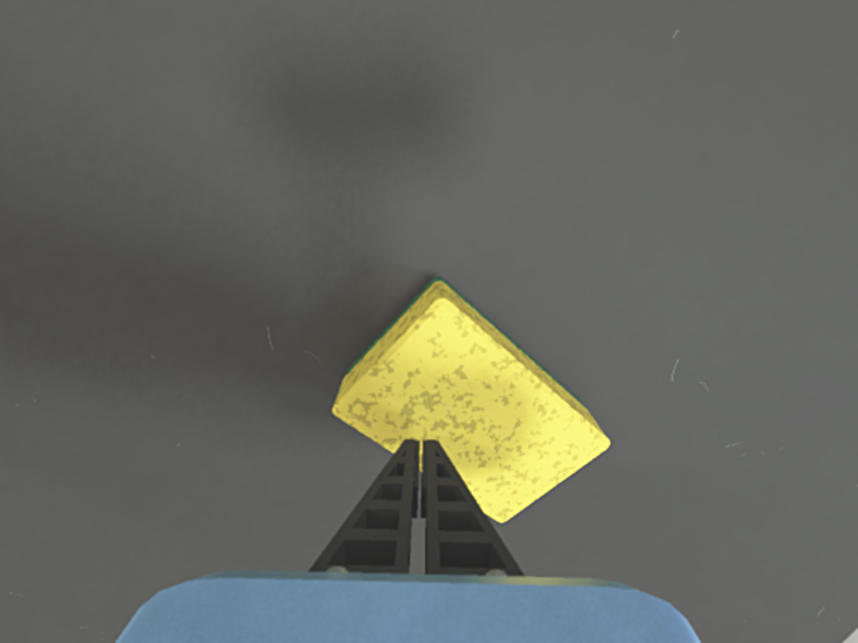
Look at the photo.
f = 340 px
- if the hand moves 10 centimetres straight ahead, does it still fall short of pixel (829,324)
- No.
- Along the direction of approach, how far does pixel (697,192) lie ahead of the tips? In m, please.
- 0.040 metres.
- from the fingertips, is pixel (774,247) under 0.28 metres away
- Yes.
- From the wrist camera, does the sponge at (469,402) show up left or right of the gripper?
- Right.
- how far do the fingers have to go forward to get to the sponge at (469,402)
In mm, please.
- 10 millimetres.
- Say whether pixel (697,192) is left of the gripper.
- No.
